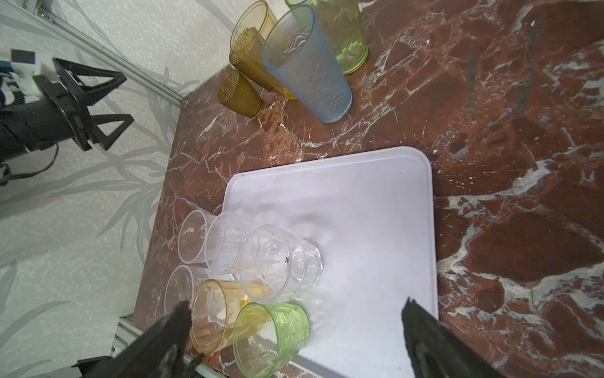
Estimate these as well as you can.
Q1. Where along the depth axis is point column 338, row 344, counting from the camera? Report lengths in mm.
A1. Point column 338, row 344 lies at roughly 265 millimeters from the camera.

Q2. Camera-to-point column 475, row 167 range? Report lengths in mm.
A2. The distance from the camera to point column 475, row 167 is 233 millimeters.

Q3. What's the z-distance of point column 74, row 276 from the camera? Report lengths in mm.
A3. The image puts point column 74, row 276 at a depth of 579 millimeters.

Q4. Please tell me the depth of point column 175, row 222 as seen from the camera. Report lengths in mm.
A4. From where the picture was taken, point column 175, row 222 is about 594 millimeters away.

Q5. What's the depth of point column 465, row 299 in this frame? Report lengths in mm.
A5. The estimated depth of point column 465, row 299 from the camera is 210 millimeters.

